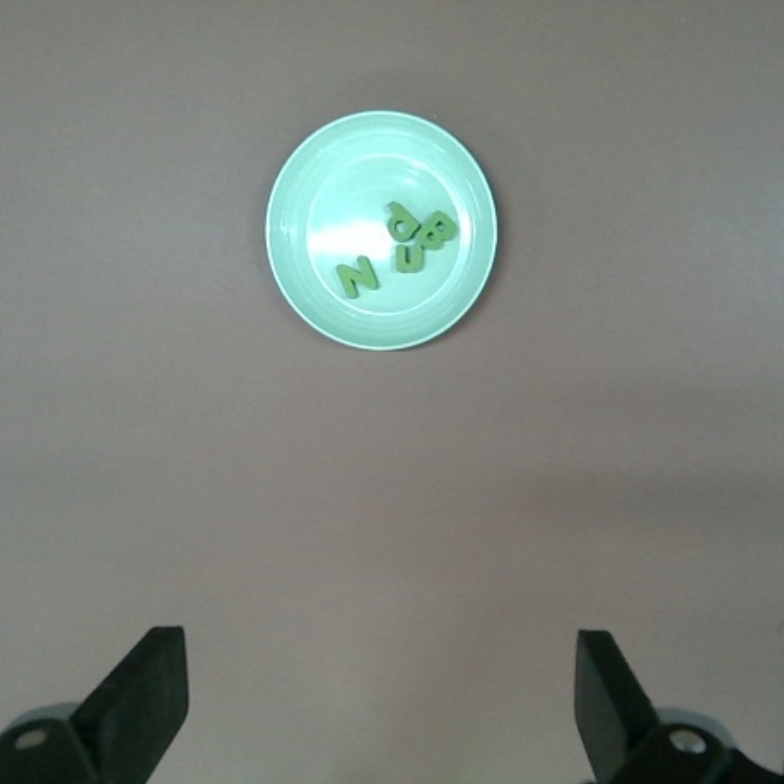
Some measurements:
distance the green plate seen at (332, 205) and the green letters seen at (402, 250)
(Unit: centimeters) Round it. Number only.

7

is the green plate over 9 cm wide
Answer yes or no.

yes

